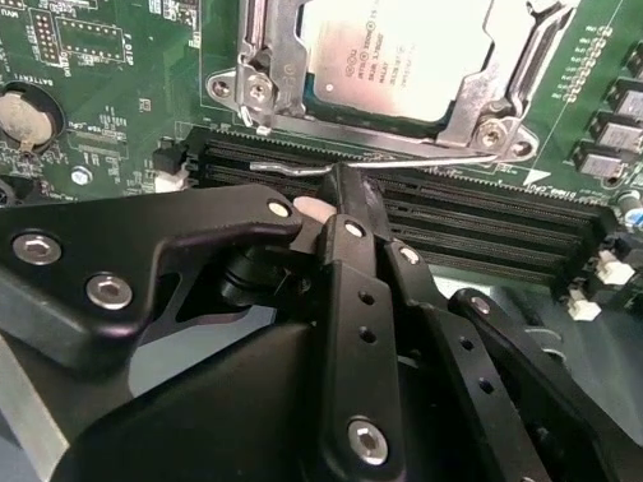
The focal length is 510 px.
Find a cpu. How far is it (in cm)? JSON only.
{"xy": [411, 32], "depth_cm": 13.0}
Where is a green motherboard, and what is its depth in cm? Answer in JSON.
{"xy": [87, 45], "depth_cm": 15.3}
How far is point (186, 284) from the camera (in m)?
0.10
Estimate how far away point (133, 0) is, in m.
0.14
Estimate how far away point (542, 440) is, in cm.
9.6
